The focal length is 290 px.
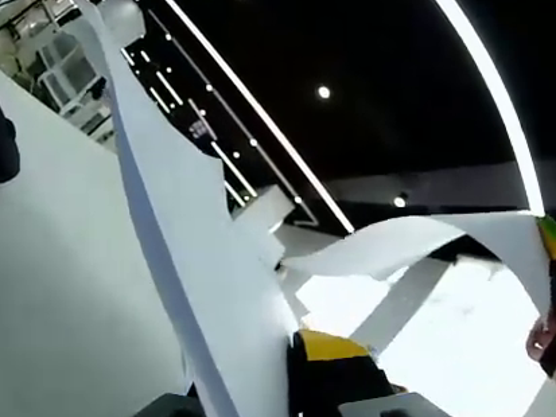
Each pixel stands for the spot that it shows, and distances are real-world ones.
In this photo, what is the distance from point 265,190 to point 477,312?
4.914 meters

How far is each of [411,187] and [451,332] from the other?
171.8 centimetres

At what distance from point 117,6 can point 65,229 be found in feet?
21.329

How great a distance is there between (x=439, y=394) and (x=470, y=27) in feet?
9.124

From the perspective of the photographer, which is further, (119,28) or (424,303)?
(119,28)

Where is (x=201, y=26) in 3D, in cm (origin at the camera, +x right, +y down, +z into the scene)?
(-121.9, -283.4, 366.8)

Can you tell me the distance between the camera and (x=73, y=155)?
354 millimetres

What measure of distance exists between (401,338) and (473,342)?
818 millimetres

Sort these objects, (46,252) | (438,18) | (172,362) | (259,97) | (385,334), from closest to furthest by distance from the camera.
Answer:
(46,252), (172,362), (438,18), (385,334), (259,97)

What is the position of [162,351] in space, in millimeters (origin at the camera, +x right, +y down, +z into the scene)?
(-96, 119, 200)

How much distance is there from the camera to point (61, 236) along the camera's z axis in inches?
7.17

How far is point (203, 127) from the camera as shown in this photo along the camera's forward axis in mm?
3152

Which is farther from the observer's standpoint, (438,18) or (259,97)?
(259,97)

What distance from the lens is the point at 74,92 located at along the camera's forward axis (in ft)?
6.572

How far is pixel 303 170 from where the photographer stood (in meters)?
4.540

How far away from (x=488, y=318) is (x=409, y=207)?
1.724 m

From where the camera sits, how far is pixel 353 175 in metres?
3.821

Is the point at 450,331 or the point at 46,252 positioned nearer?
the point at 46,252

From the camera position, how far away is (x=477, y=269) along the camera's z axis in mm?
2695

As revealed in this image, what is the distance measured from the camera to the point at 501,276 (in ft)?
7.722

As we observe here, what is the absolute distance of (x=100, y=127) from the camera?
122.66 inches

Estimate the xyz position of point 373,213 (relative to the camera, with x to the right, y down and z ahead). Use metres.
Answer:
(1.441, 0.077, 4.128)

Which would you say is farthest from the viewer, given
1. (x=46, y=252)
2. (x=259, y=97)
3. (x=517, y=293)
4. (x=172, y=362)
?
(x=259, y=97)
